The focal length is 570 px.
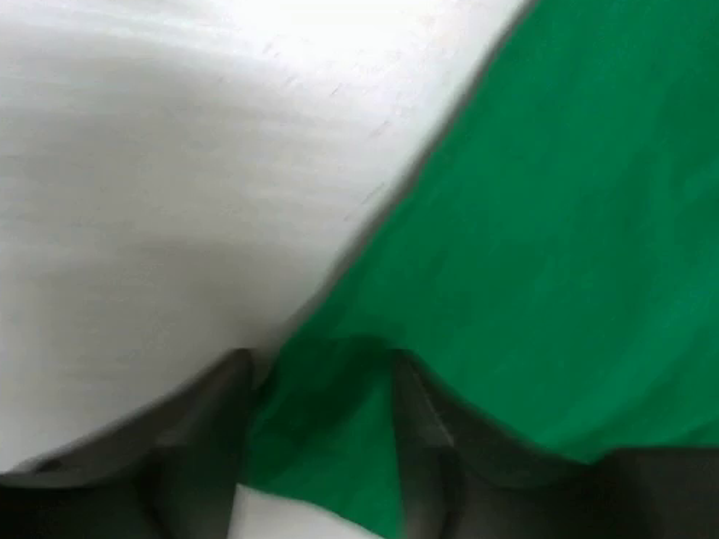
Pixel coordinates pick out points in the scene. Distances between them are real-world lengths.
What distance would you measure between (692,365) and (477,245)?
0.096 metres

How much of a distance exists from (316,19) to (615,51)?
0.242 ft

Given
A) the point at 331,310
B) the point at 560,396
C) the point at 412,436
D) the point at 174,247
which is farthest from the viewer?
the point at 560,396

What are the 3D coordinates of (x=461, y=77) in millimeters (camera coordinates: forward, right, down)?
(131, 23, -43)

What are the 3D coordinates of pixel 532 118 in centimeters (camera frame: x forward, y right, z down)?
(14.1, 4.2, -3.7)

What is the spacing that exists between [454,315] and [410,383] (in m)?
0.050

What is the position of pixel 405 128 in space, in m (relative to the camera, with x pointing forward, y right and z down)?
(0.132, 0.010, -0.032)

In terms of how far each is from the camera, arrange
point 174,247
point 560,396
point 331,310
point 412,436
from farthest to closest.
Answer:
point 560,396 → point 331,310 → point 174,247 → point 412,436

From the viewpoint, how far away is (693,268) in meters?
0.175

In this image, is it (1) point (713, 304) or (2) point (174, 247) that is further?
(1) point (713, 304)

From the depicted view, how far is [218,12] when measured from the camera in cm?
10.9

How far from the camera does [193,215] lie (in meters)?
0.125

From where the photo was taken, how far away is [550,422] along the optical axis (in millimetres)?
181

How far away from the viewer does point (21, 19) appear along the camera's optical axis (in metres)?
0.100

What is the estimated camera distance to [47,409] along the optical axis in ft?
0.442

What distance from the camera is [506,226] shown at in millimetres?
152

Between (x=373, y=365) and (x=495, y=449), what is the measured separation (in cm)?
8.0

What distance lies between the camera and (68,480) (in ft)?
0.192

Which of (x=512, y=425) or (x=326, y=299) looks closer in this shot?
(x=326, y=299)

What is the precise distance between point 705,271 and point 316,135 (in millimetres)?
129

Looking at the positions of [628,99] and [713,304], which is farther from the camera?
[713,304]

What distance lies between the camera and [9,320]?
0.401 feet

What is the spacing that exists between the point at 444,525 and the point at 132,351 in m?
0.095
